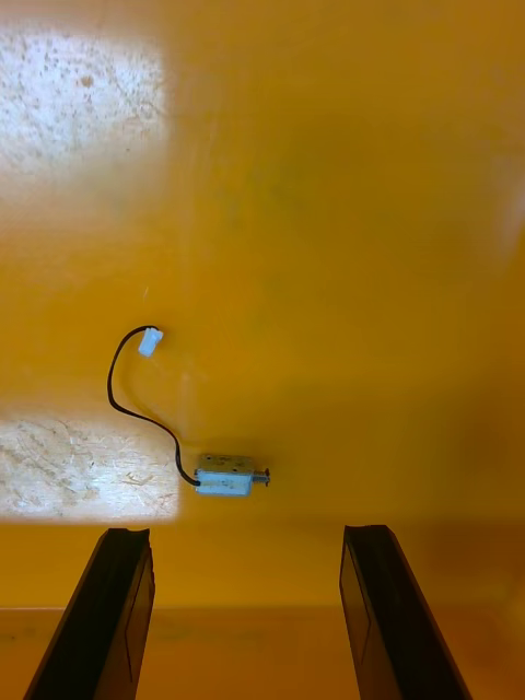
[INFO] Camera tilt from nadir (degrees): 23
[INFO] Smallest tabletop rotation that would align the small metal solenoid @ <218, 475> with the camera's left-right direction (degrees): 7
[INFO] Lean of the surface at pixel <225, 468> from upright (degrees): 7
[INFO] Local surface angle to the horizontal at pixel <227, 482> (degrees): 1
